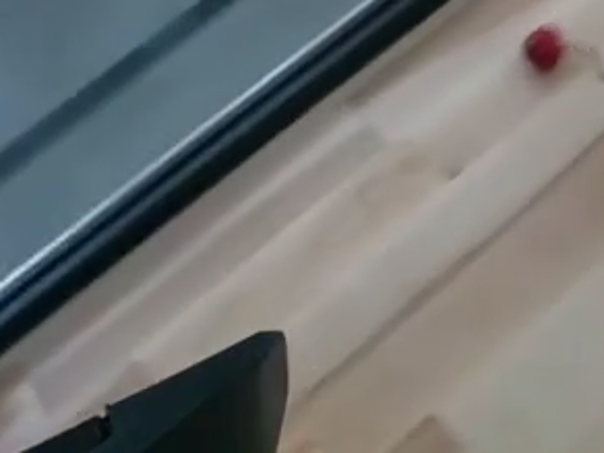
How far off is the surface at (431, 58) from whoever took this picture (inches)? approximately 15.5 in
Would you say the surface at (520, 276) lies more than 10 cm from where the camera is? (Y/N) Y
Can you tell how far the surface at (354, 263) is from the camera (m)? approximately 0.355 m
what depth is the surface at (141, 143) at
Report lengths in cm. approximately 164.7 cm
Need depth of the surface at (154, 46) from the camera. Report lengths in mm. approximately 1774 mm
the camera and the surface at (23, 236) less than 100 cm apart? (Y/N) N
